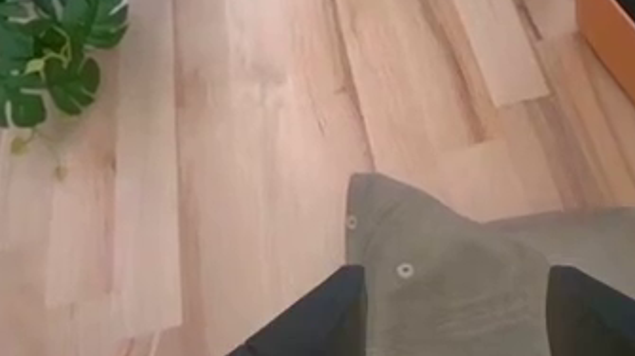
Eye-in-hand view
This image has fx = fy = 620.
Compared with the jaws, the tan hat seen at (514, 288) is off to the right.
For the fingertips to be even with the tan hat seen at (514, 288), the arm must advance 7 in.
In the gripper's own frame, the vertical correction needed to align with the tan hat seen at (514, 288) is 4 in down.
